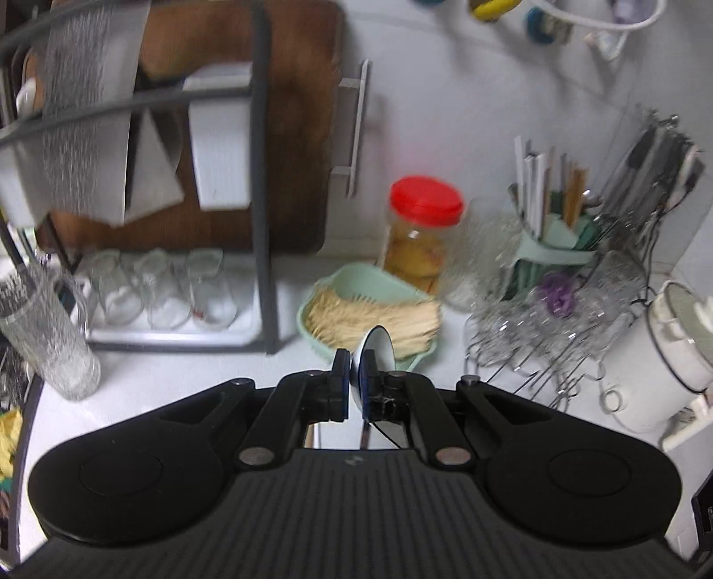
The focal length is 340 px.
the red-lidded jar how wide 7.6 cm
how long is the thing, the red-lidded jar 13.5 cm
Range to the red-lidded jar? 37.0 cm
